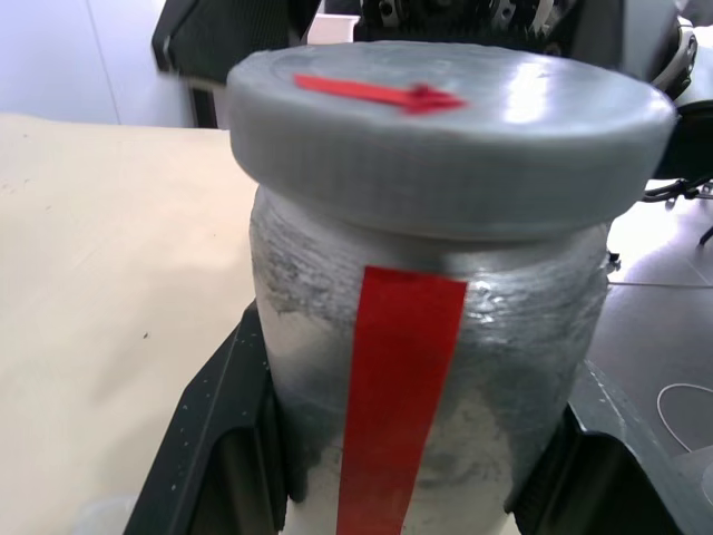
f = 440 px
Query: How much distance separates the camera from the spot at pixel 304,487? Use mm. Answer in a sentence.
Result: I'd say 66 mm.
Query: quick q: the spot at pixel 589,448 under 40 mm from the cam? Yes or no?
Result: no
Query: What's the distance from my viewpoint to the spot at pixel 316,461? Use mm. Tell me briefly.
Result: Around 61 mm.
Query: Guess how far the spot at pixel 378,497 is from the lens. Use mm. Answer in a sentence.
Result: The camera is 61 mm from the spot at pixel 378,497.
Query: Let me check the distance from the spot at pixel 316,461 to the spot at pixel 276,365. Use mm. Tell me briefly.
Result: approx 15 mm
